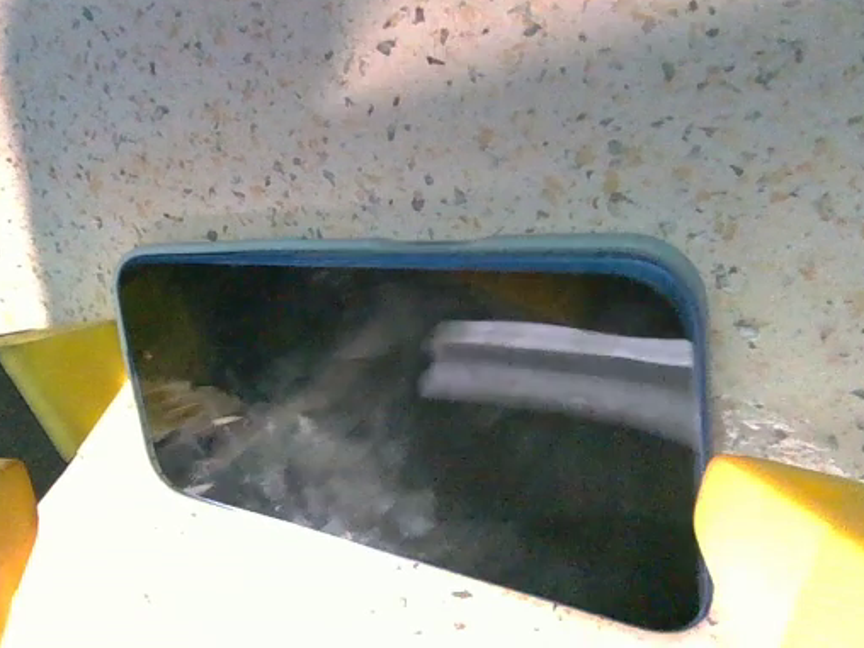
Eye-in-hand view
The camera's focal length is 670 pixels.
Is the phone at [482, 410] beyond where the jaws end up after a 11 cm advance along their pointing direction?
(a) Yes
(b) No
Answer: b
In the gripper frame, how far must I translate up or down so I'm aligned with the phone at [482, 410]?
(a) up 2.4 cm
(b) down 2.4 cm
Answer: b
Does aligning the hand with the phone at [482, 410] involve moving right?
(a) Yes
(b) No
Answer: a
